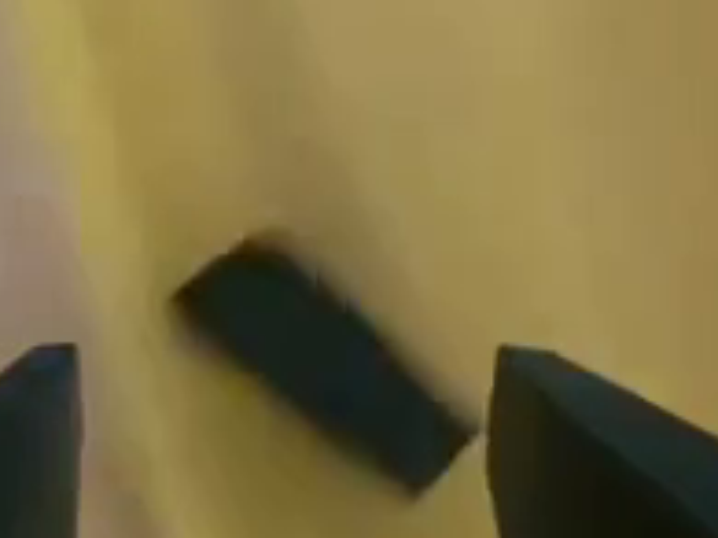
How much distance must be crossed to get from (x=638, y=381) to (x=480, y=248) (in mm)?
39

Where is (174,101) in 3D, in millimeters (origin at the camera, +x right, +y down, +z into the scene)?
(-35, -31, 221)

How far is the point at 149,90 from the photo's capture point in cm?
22.0

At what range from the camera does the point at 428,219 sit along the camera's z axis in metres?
0.23

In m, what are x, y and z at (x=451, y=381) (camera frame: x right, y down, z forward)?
(0.016, 0.021, 0.229)

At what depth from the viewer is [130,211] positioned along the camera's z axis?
0.719ft

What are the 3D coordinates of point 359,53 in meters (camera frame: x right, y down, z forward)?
(-0.001, -0.041, 0.227)

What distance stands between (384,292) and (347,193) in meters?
0.02

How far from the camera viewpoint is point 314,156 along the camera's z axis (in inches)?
8.87

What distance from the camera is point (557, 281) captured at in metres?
0.23

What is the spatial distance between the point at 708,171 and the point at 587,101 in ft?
0.09

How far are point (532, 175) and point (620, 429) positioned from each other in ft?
0.47

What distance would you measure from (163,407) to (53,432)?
0.445 feet

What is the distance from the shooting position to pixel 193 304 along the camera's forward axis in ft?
0.71

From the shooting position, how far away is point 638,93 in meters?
0.24

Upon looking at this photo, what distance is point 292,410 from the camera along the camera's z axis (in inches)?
8.63

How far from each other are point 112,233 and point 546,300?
8.2cm

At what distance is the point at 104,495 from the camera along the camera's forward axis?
22.0 centimetres
